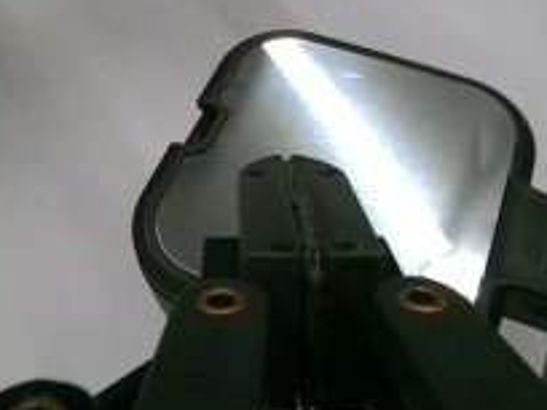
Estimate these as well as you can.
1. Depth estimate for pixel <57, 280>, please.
Roughly 20.5 cm.
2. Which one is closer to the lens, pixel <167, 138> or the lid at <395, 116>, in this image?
The lid at <395, 116> sits closer.
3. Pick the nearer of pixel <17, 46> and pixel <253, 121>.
Pixel <253, 121> is closest.
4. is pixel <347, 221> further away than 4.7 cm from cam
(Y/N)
Y
